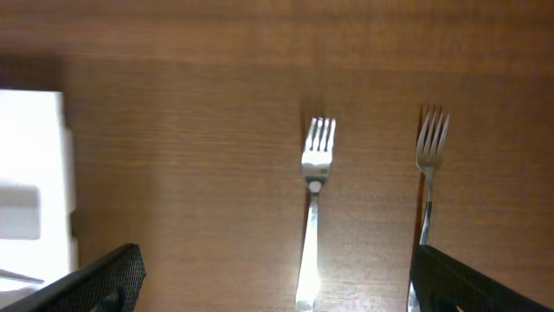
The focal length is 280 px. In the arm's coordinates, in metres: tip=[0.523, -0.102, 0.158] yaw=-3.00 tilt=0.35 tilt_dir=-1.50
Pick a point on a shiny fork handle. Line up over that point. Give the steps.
Shiny fork handle: pixel (308, 277)
Where the gripper would land: (270, 179)
Offset right in the picture ~ 0.037 m
Offset up in the picture ~ -0.095 m
Picture right, in the arm's axes = (cos(yaw), sin(yaw)) = (cos(-3.00), sin(-3.00)) = (-0.990, -0.141)
Picture up, in the arm's axes = (-sin(yaw), cos(yaw)) = (0.141, -0.990)
Move = offset right * picture right + offset up * picture up = 0.037 * (-0.990, -0.141) + (-0.095) * (0.141, -0.990) = (-0.050, 0.089) m
New position = tip + move = (0.523, -0.102) + (-0.050, 0.089) = (0.473, -0.013) m
Length of the move = sqrt((-0.050)**2 + 0.089**2) = 0.102 m
Lined up before the move (within 0.02 m)? 0.102 >= 0.02, so no
